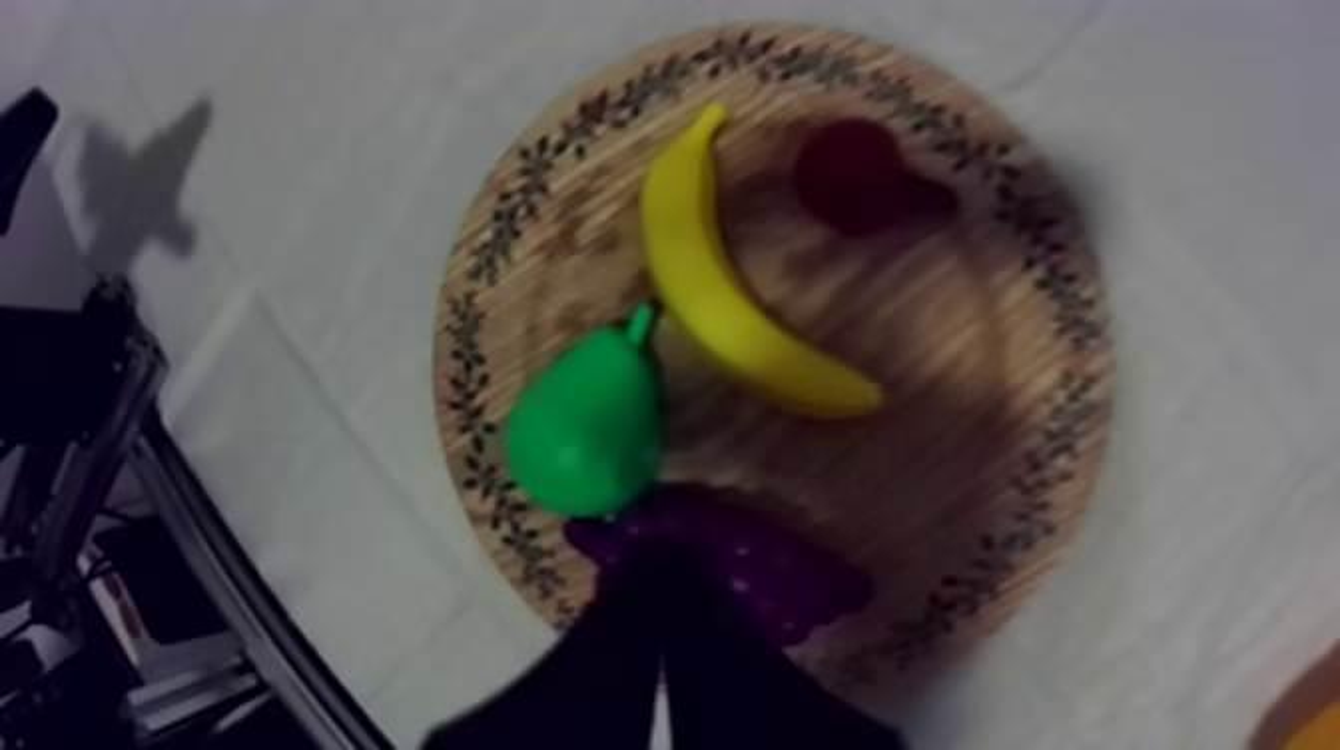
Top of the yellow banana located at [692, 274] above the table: 35 millimetres
